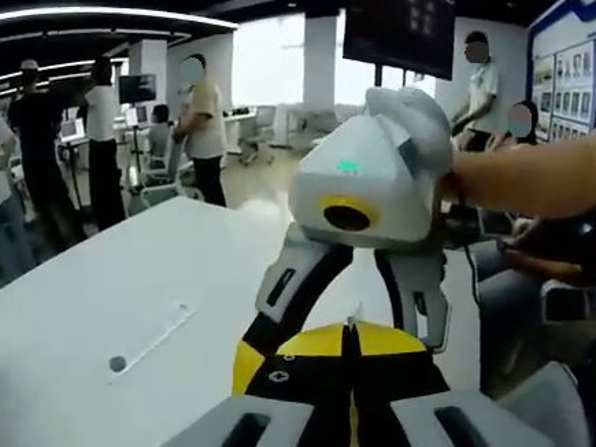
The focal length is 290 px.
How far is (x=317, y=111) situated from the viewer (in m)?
4.800

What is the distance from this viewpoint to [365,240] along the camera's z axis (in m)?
0.159

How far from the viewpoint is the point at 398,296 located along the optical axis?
158 millimetres

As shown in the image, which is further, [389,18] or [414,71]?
[414,71]

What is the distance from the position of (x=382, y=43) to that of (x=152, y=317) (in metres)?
0.934

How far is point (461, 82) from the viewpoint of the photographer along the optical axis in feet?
11.837

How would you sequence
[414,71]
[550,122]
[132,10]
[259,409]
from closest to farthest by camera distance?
[259,409], [414,71], [550,122], [132,10]

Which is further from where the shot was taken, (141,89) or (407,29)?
(141,89)

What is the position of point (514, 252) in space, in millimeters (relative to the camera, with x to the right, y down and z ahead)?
(818, 141, 888)

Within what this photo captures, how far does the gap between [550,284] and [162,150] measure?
3391mm

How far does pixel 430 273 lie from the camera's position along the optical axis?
153 mm

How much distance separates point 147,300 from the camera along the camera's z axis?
0.623 metres

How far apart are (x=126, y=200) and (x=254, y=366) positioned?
3.924 metres

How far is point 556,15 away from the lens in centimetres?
157.6

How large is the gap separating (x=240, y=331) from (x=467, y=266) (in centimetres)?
59.3

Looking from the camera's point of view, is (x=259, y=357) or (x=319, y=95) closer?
(x=259, y=357)

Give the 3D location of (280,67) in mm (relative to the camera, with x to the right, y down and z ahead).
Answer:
(-431, -2923, 4972)

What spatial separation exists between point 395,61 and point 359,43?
166 mm

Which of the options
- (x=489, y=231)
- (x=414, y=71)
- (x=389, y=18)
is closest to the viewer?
(x=389, y=18)

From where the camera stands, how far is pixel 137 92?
300.1 cm

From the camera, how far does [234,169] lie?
177.54 inches

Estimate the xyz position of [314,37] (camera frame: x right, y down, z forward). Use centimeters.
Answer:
(18.5, -335.3, 451.4)

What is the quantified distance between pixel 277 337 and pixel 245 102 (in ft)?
19.596
